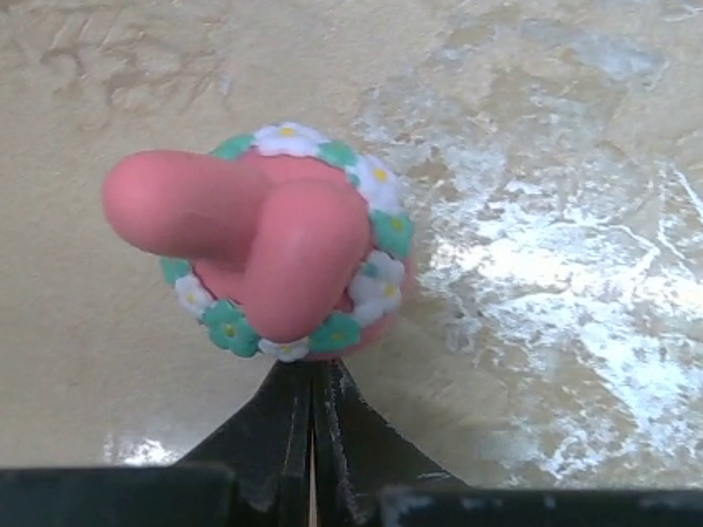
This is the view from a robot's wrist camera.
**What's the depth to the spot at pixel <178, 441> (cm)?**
Roughly 15.6 centimeters.

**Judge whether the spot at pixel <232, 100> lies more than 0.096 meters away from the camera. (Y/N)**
Y

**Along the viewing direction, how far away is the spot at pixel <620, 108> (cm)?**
Somewhere near 14.9 centimeters.

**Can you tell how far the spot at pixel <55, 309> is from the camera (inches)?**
Looks like 6.5 inches.

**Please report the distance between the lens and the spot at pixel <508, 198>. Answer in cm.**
Depth: 15.1 centimeters.

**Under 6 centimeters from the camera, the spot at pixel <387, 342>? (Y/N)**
N

